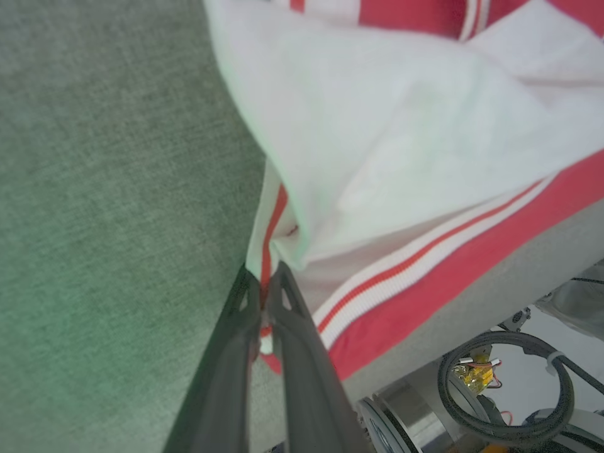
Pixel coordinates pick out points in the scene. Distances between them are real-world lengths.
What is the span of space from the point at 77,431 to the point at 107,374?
30mm

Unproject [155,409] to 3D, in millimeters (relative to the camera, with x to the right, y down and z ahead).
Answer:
(-56, 71, 115)

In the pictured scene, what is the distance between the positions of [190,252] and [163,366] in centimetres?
4.8

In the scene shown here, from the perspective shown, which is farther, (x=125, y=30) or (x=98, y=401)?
(x=98, y=401)

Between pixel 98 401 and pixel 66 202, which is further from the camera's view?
pixel 98 401

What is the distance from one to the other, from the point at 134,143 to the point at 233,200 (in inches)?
1.22

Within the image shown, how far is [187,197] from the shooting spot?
0.285 feet

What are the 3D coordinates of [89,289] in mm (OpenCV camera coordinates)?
(-64, 19, 87)

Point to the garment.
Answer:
(434, 157)

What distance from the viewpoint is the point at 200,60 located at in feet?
0.245

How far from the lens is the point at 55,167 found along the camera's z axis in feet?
0.235

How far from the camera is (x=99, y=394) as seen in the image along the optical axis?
104 millimetres

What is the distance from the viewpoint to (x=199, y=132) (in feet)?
0.266

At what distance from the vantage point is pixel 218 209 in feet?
0.299

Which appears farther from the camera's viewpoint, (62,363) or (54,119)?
(62,363)

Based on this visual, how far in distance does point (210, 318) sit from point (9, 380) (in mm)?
68

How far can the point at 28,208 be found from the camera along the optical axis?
0.239 ft

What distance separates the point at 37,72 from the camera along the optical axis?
2.49 inches
